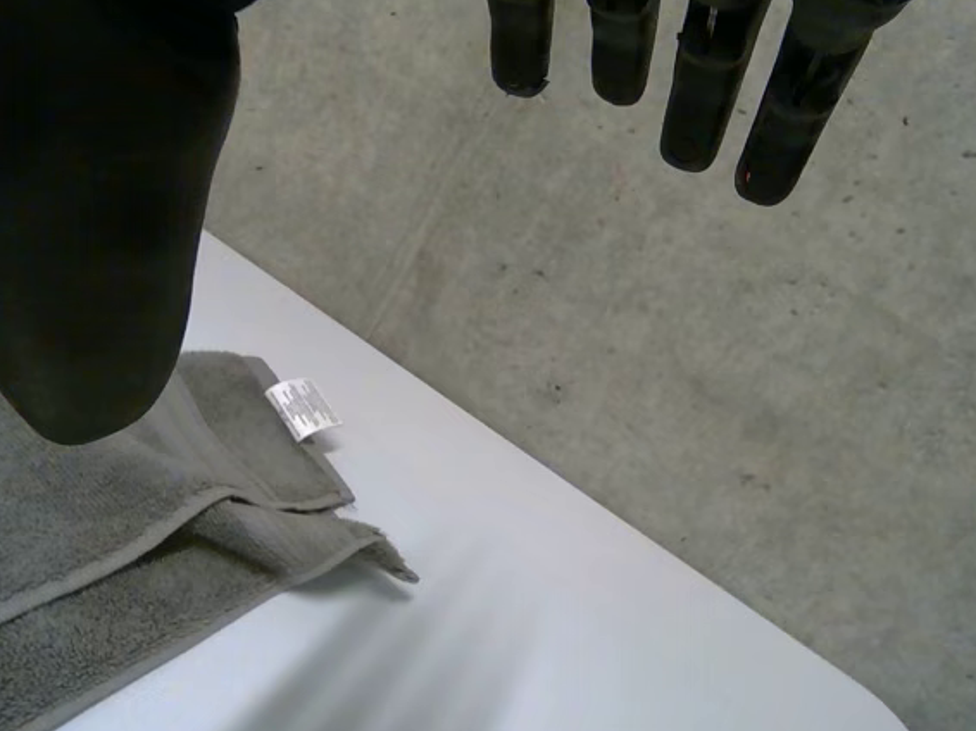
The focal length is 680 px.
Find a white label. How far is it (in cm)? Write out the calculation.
Position in the image: (307, 412)
Opposite edges: (285, 381), (318, 430)
Size in the image = √((318 - 285)² + (430 - 381)²) = 59 px
True size ≈ 4.3 cm
Depth = focal length · true size / size in the image = 680 · 4.3 / 59 = 49.6 cm
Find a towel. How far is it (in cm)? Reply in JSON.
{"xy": [95, 557], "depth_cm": 31.5}
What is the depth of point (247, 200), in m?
0.791
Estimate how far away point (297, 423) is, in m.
0.472
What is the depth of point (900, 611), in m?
0.626
